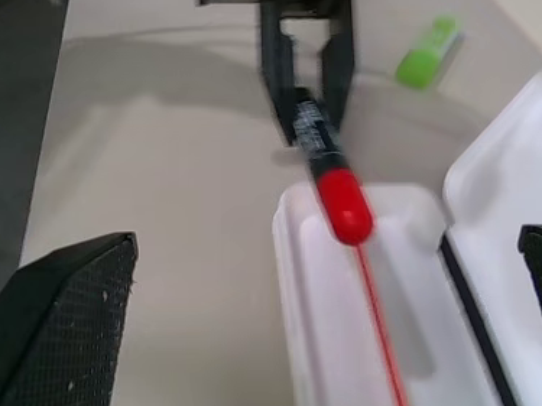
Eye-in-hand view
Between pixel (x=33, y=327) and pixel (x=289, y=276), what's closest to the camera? pixel (x=33, y=327)
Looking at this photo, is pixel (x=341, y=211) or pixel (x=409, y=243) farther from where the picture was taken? pixel (x=409, y=243)
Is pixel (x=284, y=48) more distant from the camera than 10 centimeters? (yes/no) Yes
